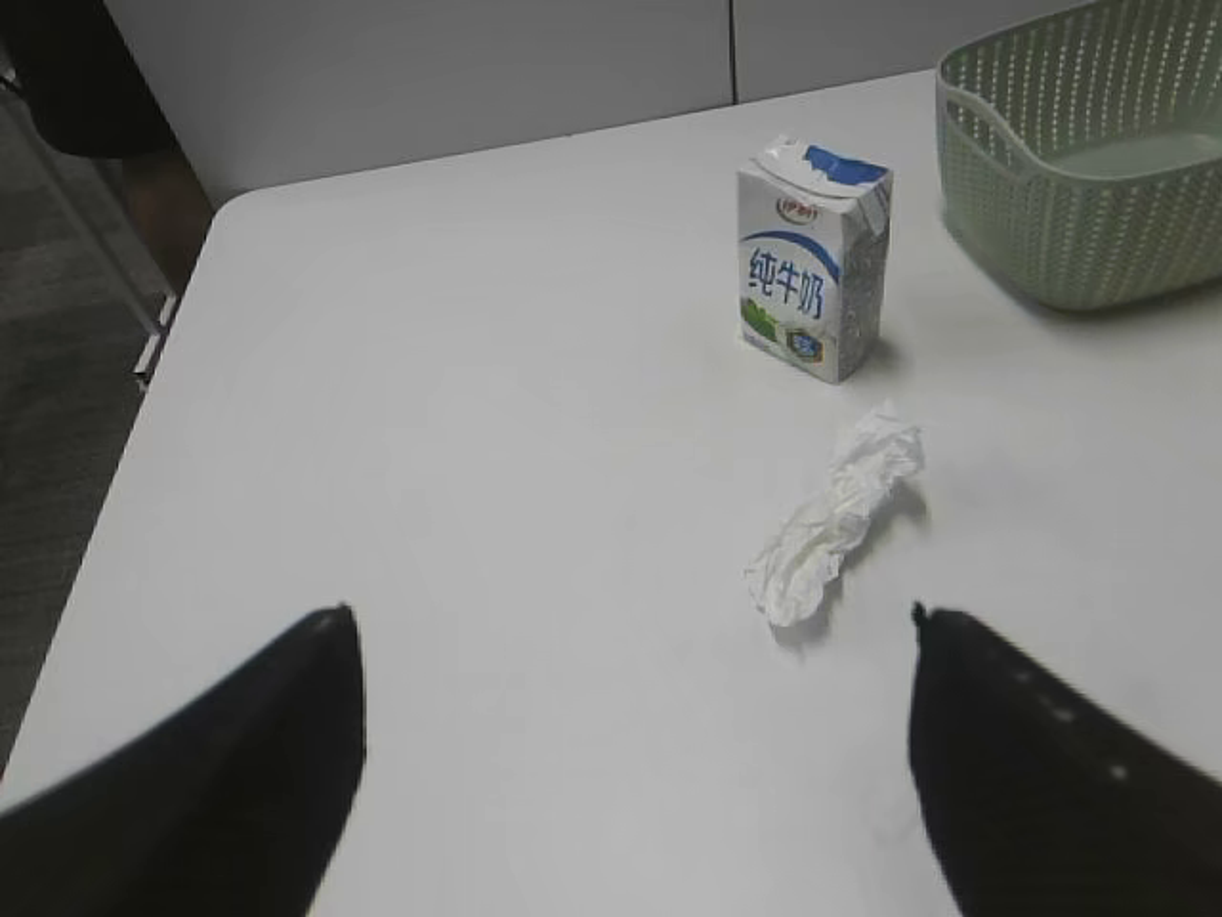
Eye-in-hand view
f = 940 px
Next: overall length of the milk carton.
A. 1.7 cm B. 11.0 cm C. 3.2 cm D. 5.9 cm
B

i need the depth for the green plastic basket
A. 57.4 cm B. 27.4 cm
A

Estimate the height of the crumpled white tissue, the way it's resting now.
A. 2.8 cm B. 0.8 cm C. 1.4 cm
A

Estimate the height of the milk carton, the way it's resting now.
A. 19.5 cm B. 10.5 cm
B

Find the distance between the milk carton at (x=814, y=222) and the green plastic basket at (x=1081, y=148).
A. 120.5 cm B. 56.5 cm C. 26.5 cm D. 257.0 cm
C

